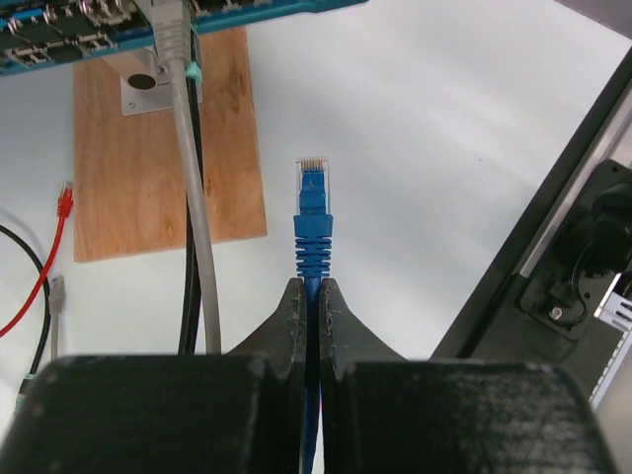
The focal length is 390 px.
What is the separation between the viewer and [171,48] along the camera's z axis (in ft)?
0.48

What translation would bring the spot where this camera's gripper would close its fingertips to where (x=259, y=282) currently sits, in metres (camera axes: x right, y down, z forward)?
(-0.065, 0.030, 0.278)

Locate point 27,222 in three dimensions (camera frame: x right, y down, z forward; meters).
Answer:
(-0.349, -0.021, 0.456)

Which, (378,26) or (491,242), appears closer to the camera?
(491,242)

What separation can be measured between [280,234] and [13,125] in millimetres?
370

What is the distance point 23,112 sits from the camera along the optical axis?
483 mm

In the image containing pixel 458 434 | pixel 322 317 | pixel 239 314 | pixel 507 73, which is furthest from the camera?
pixel 507 73

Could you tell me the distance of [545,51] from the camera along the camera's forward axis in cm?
46.1

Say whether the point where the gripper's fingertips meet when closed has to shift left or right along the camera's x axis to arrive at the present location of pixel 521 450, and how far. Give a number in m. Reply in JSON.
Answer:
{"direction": "right", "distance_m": 0.018}

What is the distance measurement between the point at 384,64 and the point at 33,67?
386mm

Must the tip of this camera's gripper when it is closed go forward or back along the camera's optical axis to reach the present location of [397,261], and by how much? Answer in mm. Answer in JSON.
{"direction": "forward", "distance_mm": 275}

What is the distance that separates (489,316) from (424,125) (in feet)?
0.74

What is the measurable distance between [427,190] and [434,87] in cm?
12.9

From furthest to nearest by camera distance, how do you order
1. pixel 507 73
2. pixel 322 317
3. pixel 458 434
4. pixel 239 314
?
pixel 507 73 > pixel 239 314 > pixel 322 317 > pixel 458 434

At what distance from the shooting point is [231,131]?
0.46m

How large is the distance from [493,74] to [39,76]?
57.0 cm

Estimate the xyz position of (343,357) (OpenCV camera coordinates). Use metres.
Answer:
(0.005, 0.023, 0.075)

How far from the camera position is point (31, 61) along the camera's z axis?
170mm

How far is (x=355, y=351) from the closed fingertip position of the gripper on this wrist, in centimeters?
7.1

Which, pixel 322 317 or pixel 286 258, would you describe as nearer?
pixel 322 317

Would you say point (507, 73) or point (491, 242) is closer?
point (491, 242)

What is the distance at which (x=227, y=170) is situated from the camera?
445 mm

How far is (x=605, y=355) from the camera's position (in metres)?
0.39

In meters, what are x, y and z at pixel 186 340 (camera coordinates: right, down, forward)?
(-0.055, 0.042, 0.160)

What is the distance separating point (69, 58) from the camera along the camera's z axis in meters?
0.17

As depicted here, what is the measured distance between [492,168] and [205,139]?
0.33 metres

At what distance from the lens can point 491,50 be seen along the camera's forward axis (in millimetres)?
464
